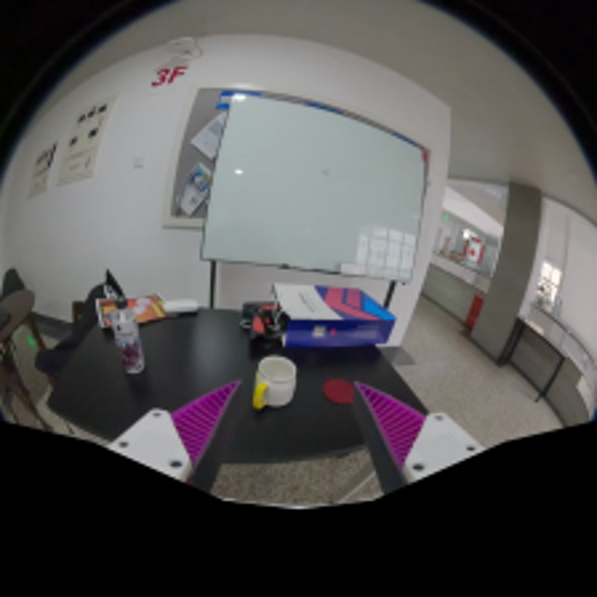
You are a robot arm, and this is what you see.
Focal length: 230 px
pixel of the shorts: Not found.
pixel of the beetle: No beetle visible.
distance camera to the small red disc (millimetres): 551
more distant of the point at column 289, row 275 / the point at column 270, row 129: point at column 289, row 275
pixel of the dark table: column 161, row 374
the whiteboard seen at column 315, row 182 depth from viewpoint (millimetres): 1054
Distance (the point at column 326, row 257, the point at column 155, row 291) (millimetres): 1233
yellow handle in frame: Yes.
